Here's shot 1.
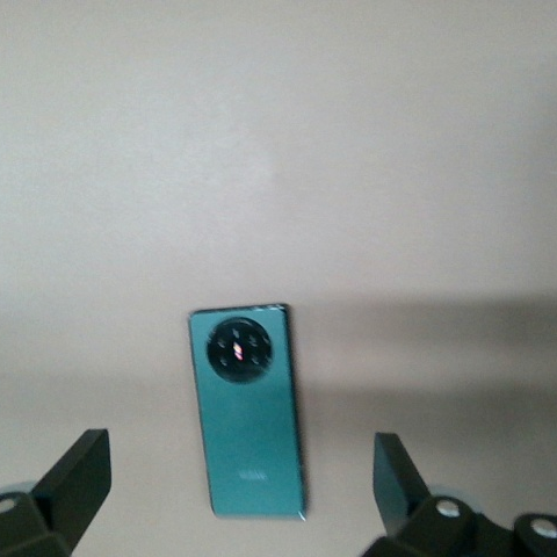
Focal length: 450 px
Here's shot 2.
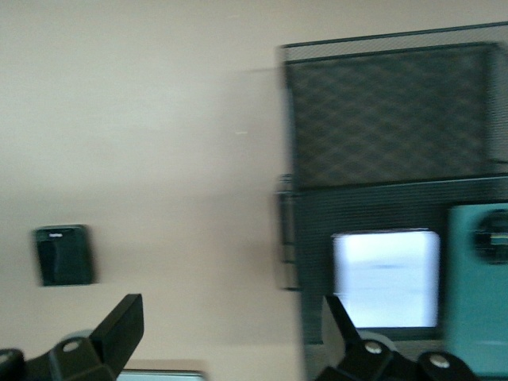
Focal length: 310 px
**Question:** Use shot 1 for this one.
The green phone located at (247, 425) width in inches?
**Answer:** Something like 2.8 in.

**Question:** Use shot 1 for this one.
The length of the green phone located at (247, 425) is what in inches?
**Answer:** Probably 6.1 in.

